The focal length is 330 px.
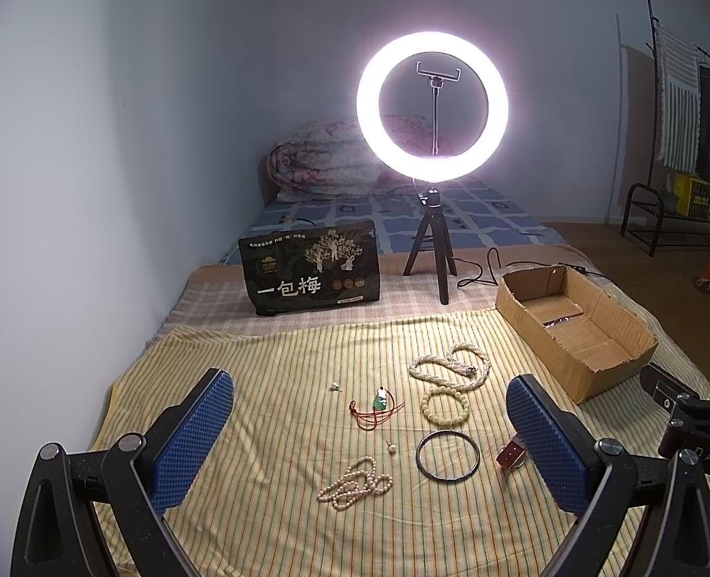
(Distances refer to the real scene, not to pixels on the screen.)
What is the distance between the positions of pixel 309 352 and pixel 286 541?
289mm

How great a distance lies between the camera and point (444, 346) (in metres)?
0.49

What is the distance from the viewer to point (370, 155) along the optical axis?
1.24 metres

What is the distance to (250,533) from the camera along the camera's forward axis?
0.25 metres

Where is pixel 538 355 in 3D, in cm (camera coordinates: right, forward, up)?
(27.2, 43.2, -10.1)

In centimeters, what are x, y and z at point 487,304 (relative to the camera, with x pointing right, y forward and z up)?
(24.6, 58.0, -3.0)

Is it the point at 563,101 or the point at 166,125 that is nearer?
the point at 166,125

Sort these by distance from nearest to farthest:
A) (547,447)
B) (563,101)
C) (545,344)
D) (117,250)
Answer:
(547,447), (545,344), (117,250), (563,101)

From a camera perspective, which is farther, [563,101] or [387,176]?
[563,101]

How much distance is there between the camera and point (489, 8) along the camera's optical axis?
124.3cm

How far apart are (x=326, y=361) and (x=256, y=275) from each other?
0.20 m

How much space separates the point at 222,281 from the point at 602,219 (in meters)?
2.43

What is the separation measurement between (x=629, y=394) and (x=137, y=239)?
0.85 metres

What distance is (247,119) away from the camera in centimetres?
108.8

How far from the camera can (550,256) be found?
0.73m

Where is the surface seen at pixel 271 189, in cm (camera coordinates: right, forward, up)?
(-37.1, 138.7, 43.7)

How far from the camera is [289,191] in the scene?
129.4cm

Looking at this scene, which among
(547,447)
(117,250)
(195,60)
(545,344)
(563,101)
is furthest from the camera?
(563,101)

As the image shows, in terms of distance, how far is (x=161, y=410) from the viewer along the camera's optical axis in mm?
388

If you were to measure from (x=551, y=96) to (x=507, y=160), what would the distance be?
0.53 m

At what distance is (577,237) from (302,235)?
1.84 metres

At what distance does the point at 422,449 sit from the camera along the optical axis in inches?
13.32

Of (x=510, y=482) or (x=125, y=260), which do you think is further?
(x=125, y=260)
